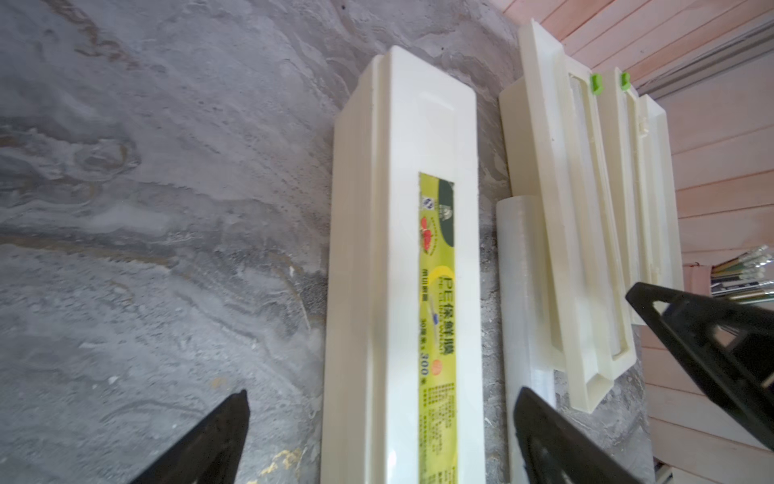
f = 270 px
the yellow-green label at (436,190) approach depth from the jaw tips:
9.8 cm
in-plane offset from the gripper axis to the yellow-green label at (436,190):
right 3.4 cm, up 4.3 cm
